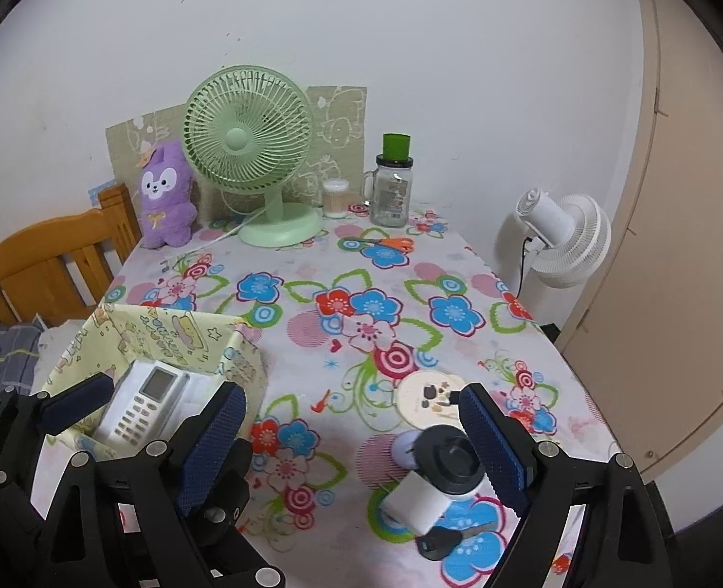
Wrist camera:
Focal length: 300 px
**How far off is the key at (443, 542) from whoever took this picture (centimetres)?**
It's roughly 17.5 centimetres from the lens.

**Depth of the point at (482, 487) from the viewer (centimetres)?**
Estimated at 21.6 centimetres.

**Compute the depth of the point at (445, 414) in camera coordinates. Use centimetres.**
Around 27.1 centimetres.

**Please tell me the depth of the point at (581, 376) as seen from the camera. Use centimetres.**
112.7 centimetres, roughly.

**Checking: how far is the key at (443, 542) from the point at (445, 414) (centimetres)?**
approx 12.8 centimetres

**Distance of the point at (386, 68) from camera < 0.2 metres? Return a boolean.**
False

